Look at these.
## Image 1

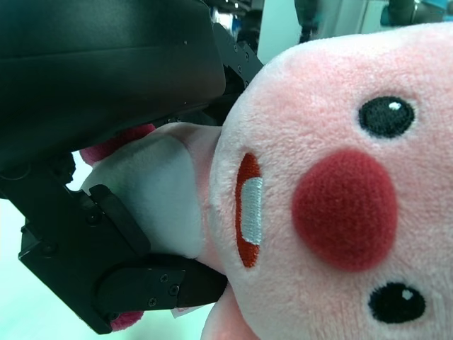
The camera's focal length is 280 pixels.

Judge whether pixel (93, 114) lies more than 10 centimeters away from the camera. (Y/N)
N
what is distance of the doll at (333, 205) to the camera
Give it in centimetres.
6.0 centimeters
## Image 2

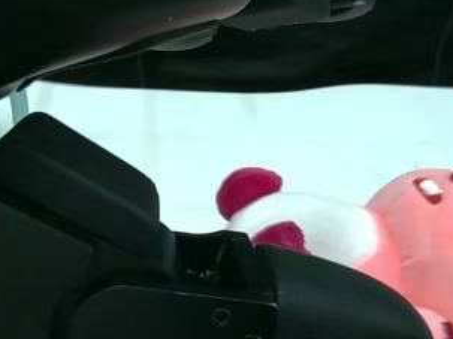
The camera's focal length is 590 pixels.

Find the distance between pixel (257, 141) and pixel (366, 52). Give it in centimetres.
42.7 centimeters
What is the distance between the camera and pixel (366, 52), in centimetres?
86.7 centimeters
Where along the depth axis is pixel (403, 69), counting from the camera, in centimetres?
88.2 centimeters
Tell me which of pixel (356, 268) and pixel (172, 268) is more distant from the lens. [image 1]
pixel (172, 268)
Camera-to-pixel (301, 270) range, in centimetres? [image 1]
6.6 centimeters
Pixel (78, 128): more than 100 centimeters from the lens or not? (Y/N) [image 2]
N
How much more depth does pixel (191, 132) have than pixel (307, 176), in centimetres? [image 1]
3.4 centimeters
